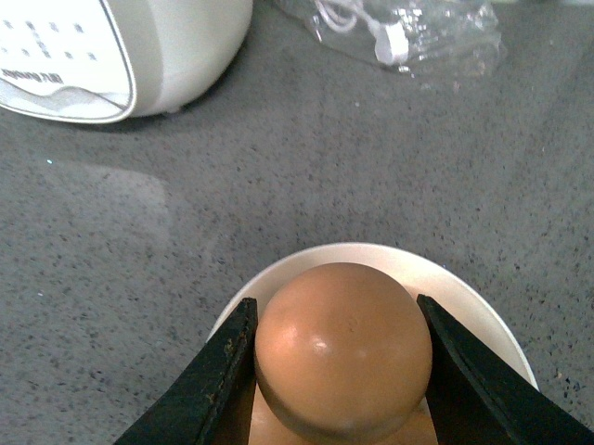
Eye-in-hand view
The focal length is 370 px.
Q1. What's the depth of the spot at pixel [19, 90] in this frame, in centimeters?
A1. 25.1 centimeters

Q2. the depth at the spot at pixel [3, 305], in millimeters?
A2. 202 millimeters

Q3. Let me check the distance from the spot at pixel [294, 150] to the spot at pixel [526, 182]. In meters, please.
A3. 0.158 meters

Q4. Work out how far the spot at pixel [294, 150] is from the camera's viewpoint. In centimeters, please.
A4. 26.9 centimeters

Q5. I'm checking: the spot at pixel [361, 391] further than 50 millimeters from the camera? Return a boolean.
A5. True

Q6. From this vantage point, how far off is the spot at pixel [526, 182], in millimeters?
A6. 242 millimeters

